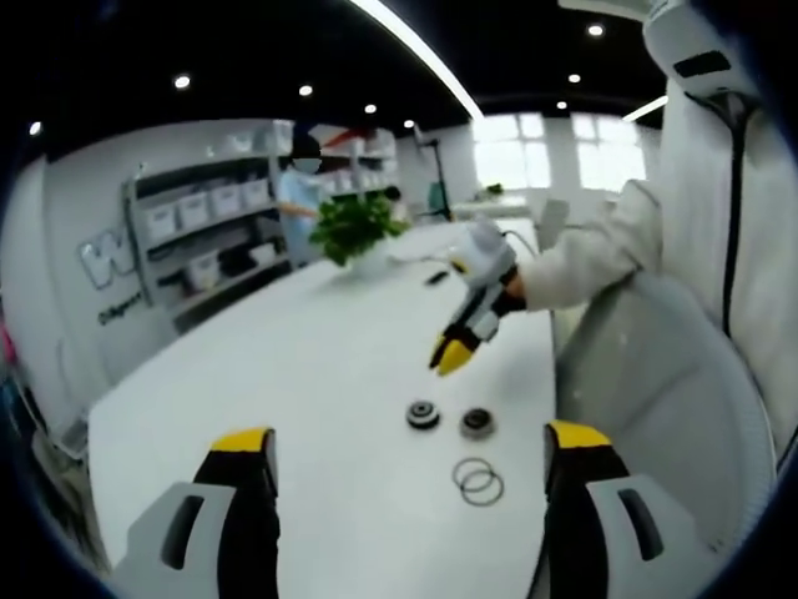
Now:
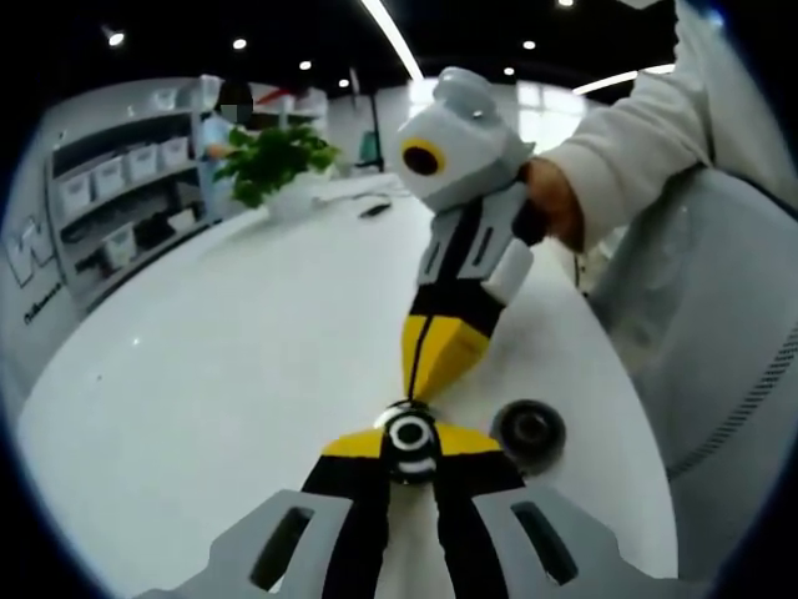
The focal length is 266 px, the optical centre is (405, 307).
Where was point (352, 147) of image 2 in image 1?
[421, 192]
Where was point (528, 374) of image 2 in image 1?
[492, 398]
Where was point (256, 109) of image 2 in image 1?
[327, 152]
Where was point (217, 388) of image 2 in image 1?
[335, 393]
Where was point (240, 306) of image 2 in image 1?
[343, 348]
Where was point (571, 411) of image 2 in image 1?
[507, 417]
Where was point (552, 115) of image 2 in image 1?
[607, 146]
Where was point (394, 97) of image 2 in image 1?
[457, 137]
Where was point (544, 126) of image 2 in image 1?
[600, 159]
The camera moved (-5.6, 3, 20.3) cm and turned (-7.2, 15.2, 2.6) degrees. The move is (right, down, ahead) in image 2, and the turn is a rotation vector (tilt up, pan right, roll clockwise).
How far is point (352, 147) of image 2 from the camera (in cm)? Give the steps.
In image 1: (421, 192)
Lens distortion: too large to triangulate
Estimated depth ≈ 428.4 cm
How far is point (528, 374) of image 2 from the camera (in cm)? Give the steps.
In image 1: (492, 398)
Lens distortion: too large to triangulate
Estimated depth ≈ 16.8 cm
